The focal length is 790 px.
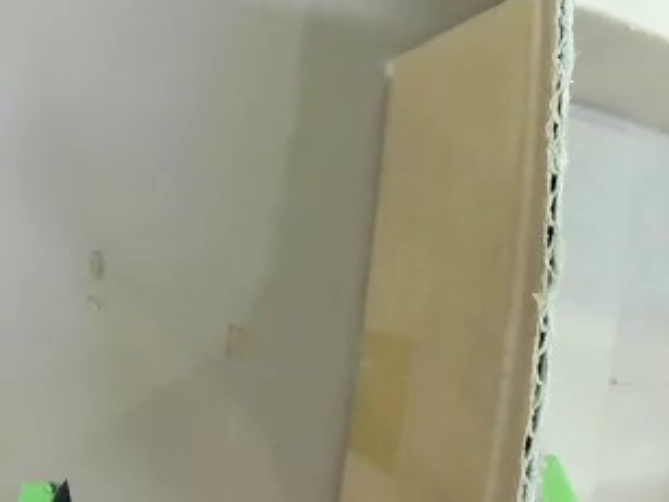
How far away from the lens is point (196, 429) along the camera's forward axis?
27.9 cm

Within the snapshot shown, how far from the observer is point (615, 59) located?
0.276 metres

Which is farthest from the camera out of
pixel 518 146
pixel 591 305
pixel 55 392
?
pixel 591 305

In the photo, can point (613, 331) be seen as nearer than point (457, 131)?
No

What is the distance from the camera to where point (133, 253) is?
0.888 ft

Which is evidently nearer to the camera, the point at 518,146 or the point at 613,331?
the point at 518,146

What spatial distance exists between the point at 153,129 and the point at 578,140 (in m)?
0.190

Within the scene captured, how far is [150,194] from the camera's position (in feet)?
0.896

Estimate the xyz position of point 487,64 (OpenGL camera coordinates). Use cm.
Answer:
(4.7, 5.6, -23.1)

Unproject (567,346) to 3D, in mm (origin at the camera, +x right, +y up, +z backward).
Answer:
(105, -42, -341)

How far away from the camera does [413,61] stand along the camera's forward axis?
0.941 ft

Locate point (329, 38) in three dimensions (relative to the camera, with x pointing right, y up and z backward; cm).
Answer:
(-0.1, 8.3, -30.0)

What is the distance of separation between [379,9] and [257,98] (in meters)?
0.065

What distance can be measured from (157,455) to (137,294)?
5.9 cm

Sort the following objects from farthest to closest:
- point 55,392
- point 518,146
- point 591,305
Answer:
point 591,305 → point 55,392 → point 518,146

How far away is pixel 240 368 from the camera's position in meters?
0.286

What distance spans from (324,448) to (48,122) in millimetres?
160

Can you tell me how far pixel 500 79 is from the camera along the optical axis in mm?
223

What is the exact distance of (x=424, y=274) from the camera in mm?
260

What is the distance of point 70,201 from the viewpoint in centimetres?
26.2

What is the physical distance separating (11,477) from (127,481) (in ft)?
0.137

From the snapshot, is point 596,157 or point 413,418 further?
point 596,157

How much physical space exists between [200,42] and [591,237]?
192 mm
